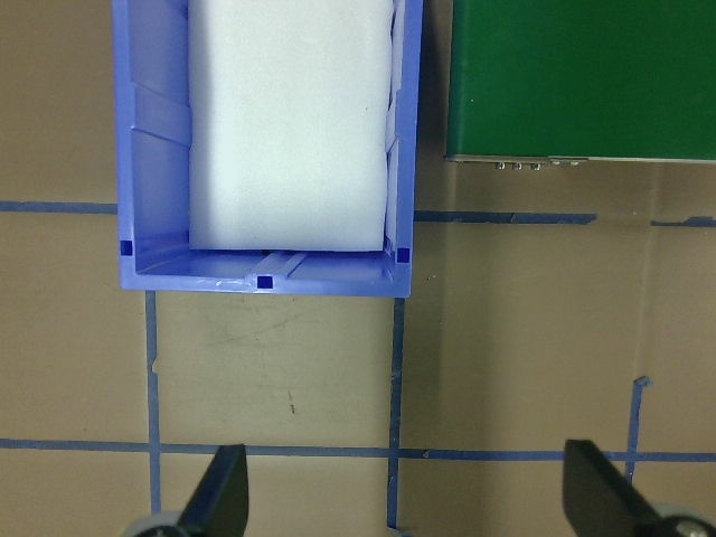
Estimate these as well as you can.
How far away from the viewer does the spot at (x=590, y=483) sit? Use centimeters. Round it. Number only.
12

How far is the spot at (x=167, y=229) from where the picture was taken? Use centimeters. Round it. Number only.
42

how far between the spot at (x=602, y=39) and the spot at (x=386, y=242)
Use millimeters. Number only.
231

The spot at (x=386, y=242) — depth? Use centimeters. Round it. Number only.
45

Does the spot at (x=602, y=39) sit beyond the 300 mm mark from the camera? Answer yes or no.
Yes

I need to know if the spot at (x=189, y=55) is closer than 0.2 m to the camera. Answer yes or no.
No

